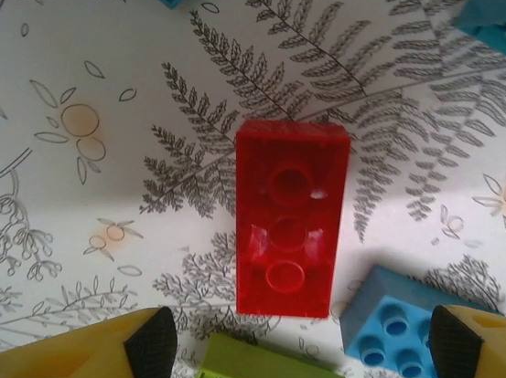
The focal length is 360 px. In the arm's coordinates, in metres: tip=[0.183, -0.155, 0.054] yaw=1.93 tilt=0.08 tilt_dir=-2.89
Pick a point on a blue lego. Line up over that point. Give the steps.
Blue lego: pixel (403, 320)
Where the gripper would land: (301, 270)
Gap right in the picture ≈ 0.034 m
Gap up in the picture ≈ -0.020 m
Picture right, in the arm's axes = (cos(yaw), sin(yaw)) = (cos(1.93), sin(1.93)) = (-0.352, 0.936)
Picture up, in the arm's axes = (-sin(yaw), cos(yaw)) = (-0.936, -0.352)
Move = gap right × picture right + gap up × picture up = 0.034 × (-0.352, 0.936) + (-0.020) × (-0.936, -0.352) = (0.007, 0.039) m
Target = tip + move = (0.183, -0.155) + (0.007, 0.039) = (0.190, -0.116) m
Distance to move = √(0.007² + 0.039²) = 0.040 m
Lined up before the move (within 0.02 m)? 0.040 ≥ 0.02, so no
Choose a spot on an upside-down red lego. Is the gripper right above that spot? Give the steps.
Upside-down red lego: pixel (291, 218)
Where the gripper would land: (301, 270)
Gap right in the picture ≈ -0.002 m
Gap up in the picture ≈ 0.019 m
Picture right, in the arm's axes = (cos(yaw), sin(yaw)) = (cos(1.93), sin(1.93)) = (-0.352, 0.936)
Picture up, in the arm's axes = (-sin(yaw), cos(yaw)) = (-0.936, -0.352)
Move = gap right × picture right + gap up × picture up = -0.002 × (-0.352, 0.936) + 0.019 × (-0.936, -0.352) = (-0.017, -0.009) m
Target = tip + move = (0.183, -0.155) + (-0.017, -0.009) = (0.166, -0.164) m
Distance to move = √((-0.017)² + (-0.009)²) = 0.019 m
Lined up (within 0.02 m)? 0.019 < 0.02, so yes
